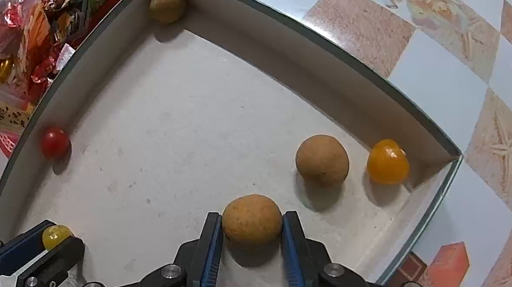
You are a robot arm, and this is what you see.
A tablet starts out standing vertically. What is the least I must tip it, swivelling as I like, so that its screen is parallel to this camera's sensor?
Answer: 74°.
